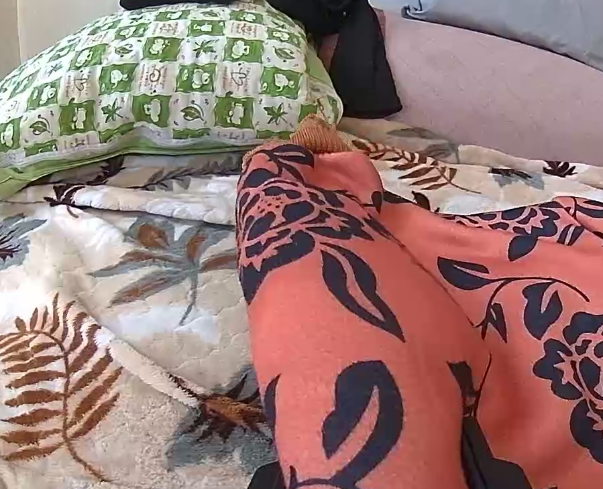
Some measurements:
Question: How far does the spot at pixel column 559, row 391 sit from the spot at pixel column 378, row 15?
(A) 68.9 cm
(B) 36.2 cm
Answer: (A)

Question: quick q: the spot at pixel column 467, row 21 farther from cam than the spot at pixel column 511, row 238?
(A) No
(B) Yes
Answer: (B)

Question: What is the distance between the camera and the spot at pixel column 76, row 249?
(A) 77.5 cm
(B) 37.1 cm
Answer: (B)

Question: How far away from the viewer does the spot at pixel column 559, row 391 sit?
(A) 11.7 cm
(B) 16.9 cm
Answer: (A)

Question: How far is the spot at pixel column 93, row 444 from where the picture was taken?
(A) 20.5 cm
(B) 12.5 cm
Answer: (A)

